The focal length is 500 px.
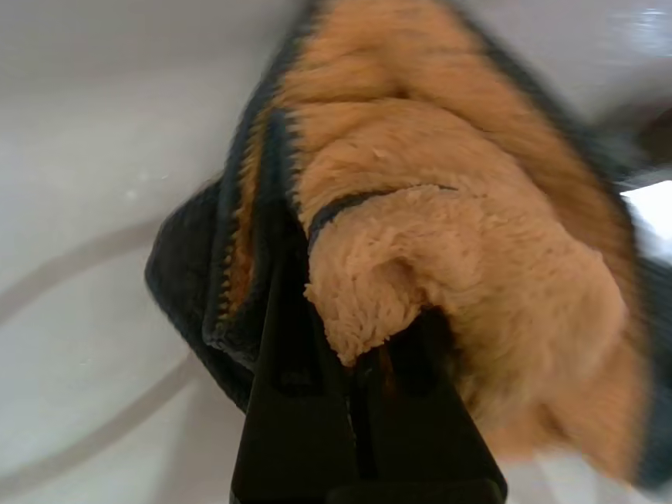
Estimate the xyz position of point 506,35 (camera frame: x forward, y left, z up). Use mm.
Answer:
(156, -50, 64)

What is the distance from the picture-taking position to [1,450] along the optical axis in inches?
5.63

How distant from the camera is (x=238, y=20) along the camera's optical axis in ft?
0.494

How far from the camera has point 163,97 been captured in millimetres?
151

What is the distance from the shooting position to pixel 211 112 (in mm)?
152

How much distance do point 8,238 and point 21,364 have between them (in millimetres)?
40

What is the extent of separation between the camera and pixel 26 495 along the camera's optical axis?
14.4cm

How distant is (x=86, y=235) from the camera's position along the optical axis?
14.9 centimetres

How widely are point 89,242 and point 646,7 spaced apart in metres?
0.178

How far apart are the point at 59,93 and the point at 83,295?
6.3cm

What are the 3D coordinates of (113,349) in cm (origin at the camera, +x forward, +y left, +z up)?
(15.0, 7.0, -3.1)

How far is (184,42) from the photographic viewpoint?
0.150 meters

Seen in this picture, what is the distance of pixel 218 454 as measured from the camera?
16.0 cm

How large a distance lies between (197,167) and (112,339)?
6.0cm
